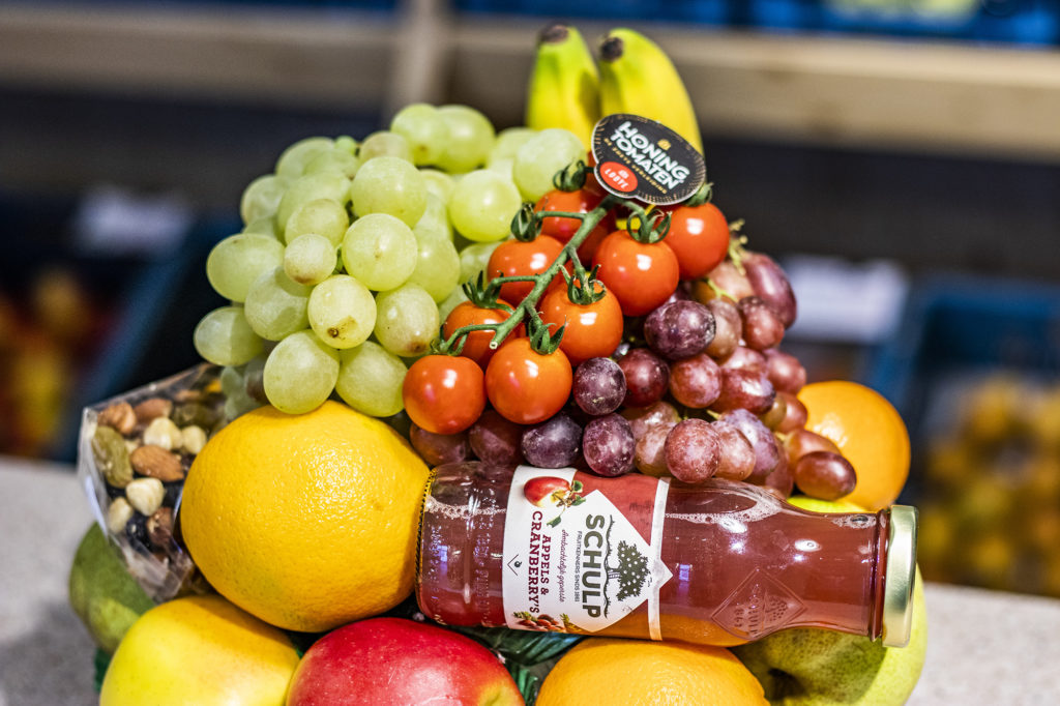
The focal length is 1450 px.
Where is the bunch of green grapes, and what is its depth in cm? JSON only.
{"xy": [362, 254], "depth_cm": 48.9}
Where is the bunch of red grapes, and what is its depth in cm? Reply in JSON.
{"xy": [632, 361], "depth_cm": 49.8}
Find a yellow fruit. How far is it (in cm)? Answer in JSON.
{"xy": [305, 517], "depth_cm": 47.8}
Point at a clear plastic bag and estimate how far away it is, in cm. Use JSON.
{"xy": [149, 472], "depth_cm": 52.0}
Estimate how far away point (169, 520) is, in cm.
51.6
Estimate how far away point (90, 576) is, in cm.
56.1
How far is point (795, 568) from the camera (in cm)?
46.5
